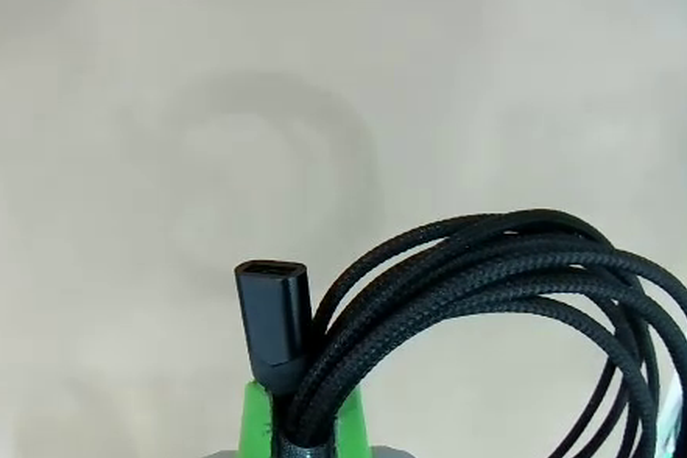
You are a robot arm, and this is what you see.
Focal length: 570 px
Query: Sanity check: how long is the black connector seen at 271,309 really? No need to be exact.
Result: 0.03 m, roughly.
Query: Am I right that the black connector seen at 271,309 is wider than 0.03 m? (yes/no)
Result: no
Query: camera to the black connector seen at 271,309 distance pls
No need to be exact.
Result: About 0.13 m from the camera.
